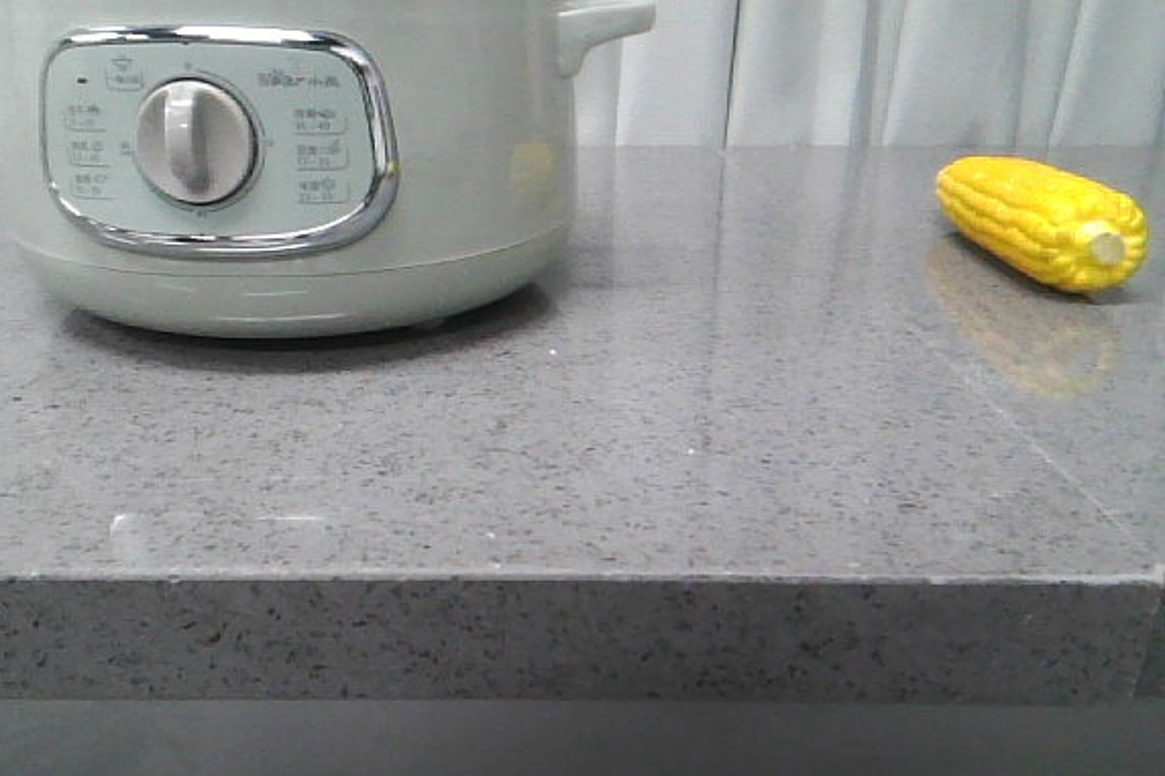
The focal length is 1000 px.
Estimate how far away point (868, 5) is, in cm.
81.7
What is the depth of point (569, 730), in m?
0.293
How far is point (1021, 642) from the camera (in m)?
0.256
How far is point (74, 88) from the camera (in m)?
0.333
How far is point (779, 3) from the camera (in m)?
0.789
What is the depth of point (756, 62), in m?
0.806
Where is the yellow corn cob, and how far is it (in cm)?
(1058, 229), 43.2 cm
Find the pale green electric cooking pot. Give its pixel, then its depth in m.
(233, 143), 0.324 m
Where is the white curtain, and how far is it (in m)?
(748, 41), 0.801 m
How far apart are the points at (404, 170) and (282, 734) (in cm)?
19.0
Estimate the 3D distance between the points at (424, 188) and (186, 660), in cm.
18.2
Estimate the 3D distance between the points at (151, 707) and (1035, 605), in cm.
24.2
